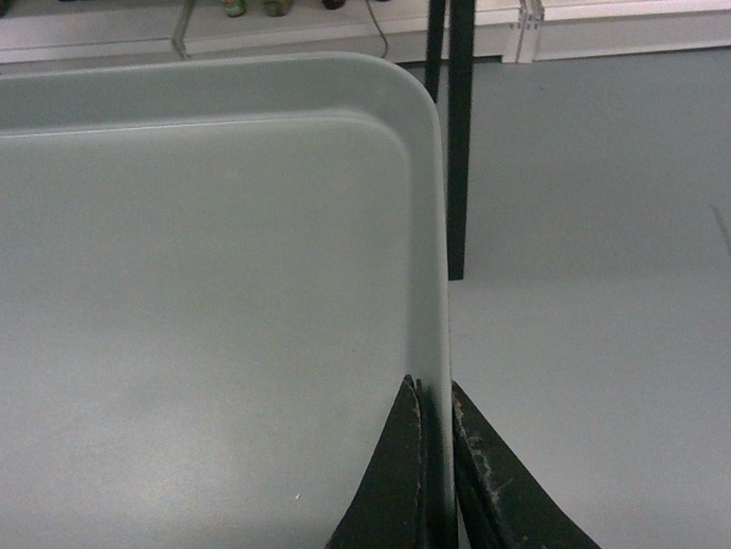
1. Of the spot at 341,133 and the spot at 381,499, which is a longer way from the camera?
spot at 341,133
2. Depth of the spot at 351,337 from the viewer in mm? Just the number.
112
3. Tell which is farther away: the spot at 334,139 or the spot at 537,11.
spot at 537,11
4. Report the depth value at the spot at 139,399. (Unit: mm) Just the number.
109
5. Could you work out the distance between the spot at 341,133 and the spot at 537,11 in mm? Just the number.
1372
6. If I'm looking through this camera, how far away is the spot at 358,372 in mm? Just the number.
107
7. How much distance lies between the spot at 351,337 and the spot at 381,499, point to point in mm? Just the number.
49
